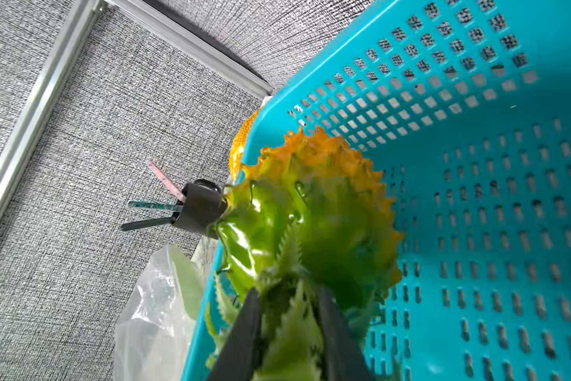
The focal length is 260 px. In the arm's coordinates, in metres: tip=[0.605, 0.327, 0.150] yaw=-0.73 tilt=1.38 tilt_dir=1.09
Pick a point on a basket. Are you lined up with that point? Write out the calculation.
Basket: pixel (492, 170)
Where the gripper would land, going straight down: (458, 353)
Gap right in the picture ~ 0.063 m
Gap up in the picture ~ 0.081 m
Picture right, in the arm's axes = (cos(yaw), sin(yaw)) = (cos(-0.73), sin(-0.73)) = (0.745, -0.667)
Picture up, in the arm's axes = (-sin(yaw), cos(yaw)) = (0.667, 0.745)
Move = gap right * picture right + gap up * picture up = 0.063 * (0.745, -0.667) + 0.081 * (0.667, 0.745) = (0.101, 0.018) m
Target = tip + move = (0.605, 0.327) + (0.101, 0.018) = (0.706, 0.345) m
Length of the move = sqrt(0.101**2 + 0.018**2) = 0.103 m
Lined up (within 0.02 m)? 0.103 >= 0.02, so no
